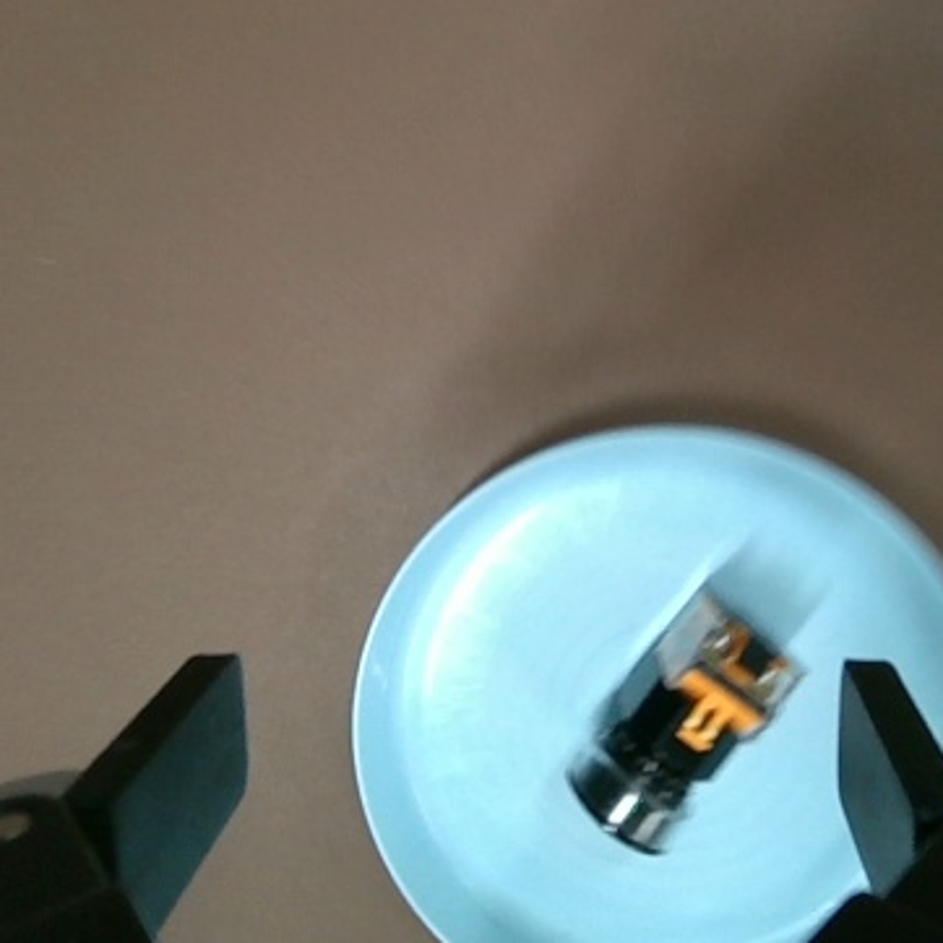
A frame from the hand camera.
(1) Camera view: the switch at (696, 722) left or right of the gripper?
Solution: right
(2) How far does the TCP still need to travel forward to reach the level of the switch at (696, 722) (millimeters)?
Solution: 101 millimeters
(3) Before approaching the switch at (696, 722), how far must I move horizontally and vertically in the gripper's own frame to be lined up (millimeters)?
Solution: right by 34 millimeters, then down by 51 millimeters
